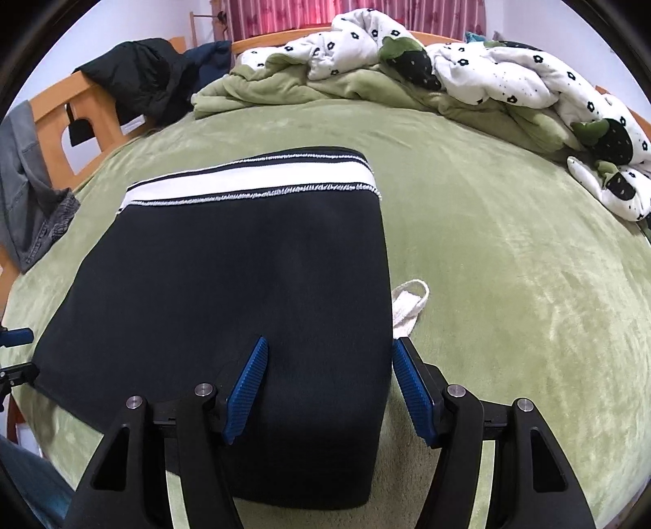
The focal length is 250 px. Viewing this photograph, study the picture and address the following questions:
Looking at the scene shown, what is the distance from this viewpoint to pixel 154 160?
0.42 m

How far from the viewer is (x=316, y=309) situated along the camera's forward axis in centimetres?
12.3

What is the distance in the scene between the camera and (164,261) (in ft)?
0.52

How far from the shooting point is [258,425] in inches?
3.79

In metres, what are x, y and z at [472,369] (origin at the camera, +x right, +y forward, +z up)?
(0.096, 0.141, -0.061)

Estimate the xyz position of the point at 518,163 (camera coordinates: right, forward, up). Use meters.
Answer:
(0.365, 0.347, 0.222)

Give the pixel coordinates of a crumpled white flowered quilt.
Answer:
(509, 73)

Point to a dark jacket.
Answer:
(138,77)

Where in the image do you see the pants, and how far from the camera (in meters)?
(244, 265), 0.145 meters

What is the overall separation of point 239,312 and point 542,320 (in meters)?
0.23

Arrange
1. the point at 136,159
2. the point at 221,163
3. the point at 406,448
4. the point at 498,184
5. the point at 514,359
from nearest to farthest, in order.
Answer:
the point at 406,448, the point at 514,359, the point at 498,184, the point at 221,163, the point at 136,159

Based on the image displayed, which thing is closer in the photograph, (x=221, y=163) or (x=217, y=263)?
(x=217, y=263)

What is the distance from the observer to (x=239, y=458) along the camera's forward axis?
0.289 feet

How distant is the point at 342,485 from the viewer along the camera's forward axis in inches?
3.30

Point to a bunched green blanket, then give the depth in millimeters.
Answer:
[285, 90], 540 millimeters

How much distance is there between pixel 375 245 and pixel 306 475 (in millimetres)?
124

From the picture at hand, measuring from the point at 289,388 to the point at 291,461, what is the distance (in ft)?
0.12

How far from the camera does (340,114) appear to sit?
46.3 cm

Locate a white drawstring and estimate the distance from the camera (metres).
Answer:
(411, 301), 0.151 metres

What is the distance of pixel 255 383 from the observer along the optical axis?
3.68 inches

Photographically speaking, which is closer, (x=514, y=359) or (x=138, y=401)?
(x=138, y=401)

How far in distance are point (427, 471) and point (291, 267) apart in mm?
144
